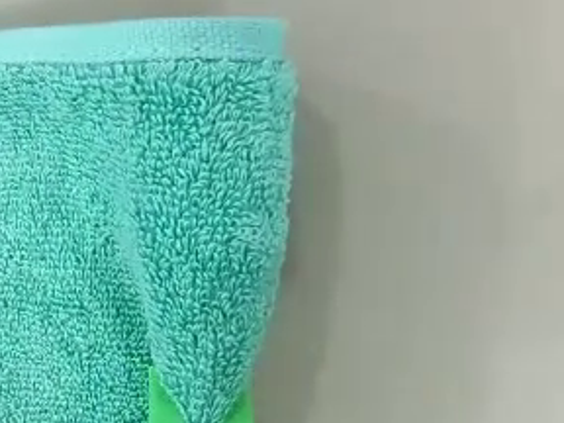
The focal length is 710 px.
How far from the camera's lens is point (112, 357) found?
0.147 metres

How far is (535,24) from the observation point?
6.46 inches

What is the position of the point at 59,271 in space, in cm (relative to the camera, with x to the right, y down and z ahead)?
(-4.6, 1.3, 14.3)

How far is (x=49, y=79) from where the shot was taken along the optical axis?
0.445 feet

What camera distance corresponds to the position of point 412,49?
16.6 centimetres

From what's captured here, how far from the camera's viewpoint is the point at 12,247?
0.470ft

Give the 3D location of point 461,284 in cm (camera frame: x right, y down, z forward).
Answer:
(4.6, 1.8, 17.7)

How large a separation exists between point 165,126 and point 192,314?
3.5 cm

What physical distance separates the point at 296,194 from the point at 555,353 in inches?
3.27

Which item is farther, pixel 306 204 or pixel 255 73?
pixel 306 204

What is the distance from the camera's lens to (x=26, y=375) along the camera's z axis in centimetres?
14.8

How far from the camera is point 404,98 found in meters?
0.168

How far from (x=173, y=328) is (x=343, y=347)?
0.063 m

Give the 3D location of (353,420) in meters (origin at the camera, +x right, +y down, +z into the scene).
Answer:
(0.020, 0.056, 0.185)

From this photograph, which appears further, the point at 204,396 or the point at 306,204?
the point at 306,204

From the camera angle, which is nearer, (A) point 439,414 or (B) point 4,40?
(B) point 4,40

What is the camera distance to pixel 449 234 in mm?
175

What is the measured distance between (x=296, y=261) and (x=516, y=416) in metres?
0.076

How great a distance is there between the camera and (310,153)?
171mm

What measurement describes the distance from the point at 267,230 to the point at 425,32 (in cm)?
6.8

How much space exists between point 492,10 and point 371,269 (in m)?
0.071
